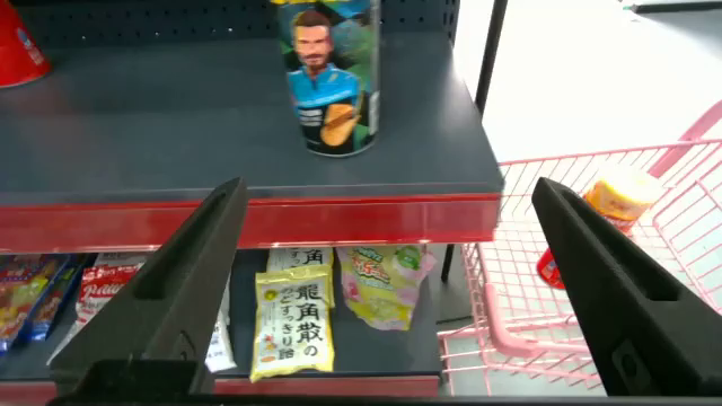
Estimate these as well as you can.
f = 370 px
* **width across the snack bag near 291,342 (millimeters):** 110
